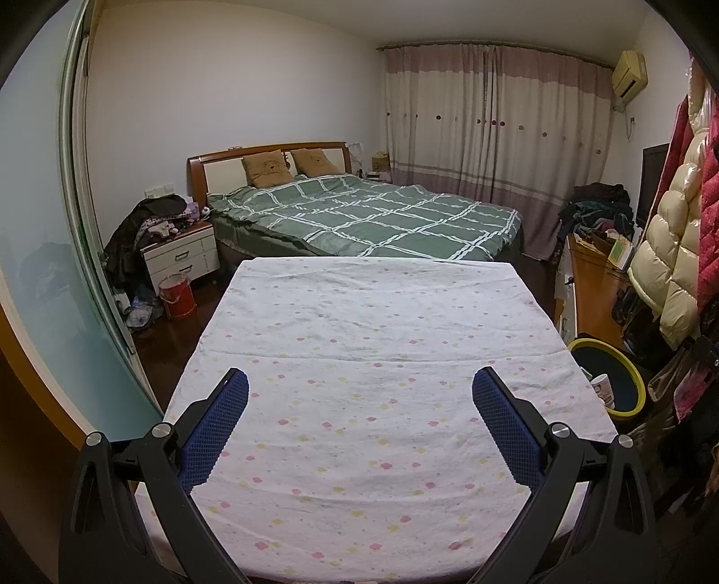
Pixel 524,192 has a depth from the camera of 2.5m.
The counter seen at 369,324 lies at roughly 0.4m from the camera.
The distance from the camera to pixel 437,208 is 1.9m.
The camera is separated from pixel 548,143 by 2.1m.
When pixel 229,182 and pixel 237,492 are compared by camera distance, the farther is pixel 229,182.
